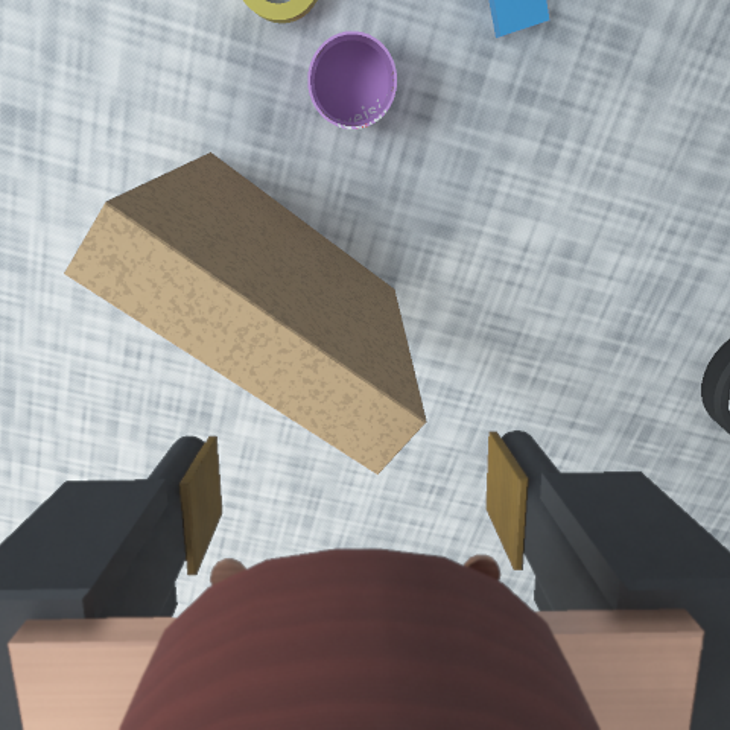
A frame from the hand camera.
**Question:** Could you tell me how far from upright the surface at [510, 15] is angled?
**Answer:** 90 deg

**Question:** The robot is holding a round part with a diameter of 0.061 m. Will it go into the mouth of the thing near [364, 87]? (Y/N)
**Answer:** N

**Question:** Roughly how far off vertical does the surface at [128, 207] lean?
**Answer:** 1 deg

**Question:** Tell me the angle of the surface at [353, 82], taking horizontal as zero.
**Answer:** 0 deg

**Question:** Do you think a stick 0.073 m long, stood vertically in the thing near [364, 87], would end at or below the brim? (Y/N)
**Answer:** N

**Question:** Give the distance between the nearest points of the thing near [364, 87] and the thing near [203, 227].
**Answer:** 0.059 m

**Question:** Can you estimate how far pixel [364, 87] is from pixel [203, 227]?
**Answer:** 0.160 m

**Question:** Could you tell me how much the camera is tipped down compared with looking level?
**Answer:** 66 deg

